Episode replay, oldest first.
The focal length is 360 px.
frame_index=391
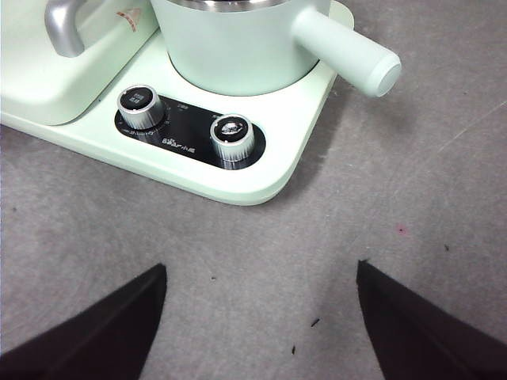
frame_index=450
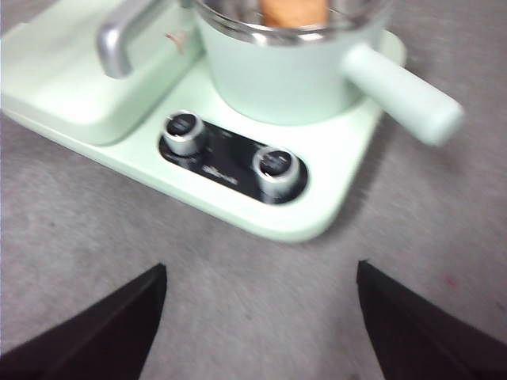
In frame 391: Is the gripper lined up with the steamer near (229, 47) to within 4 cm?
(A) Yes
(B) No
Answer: (B) No
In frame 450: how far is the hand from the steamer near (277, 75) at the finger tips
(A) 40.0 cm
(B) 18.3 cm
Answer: (B) 18.3 cm
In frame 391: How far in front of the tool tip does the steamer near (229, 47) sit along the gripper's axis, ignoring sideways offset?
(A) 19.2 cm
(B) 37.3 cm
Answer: (A) 19.2 cm
